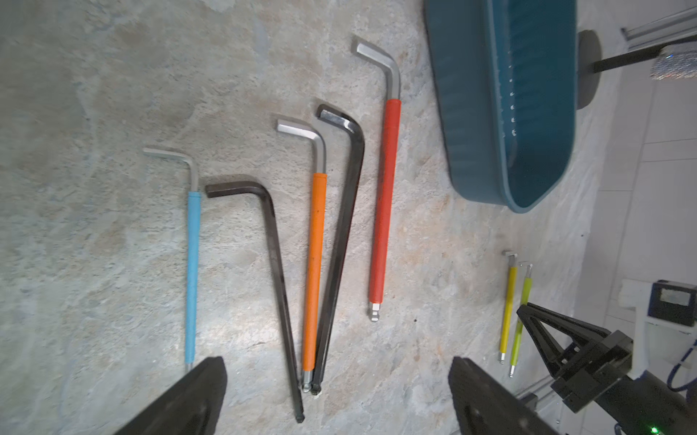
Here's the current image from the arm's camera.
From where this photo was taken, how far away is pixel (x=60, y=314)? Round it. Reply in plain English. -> 13 cm or so.
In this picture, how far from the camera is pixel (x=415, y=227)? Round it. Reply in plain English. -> About 26 cm from the camera.
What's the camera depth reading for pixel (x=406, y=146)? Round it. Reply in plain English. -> 24 cm, roughly.
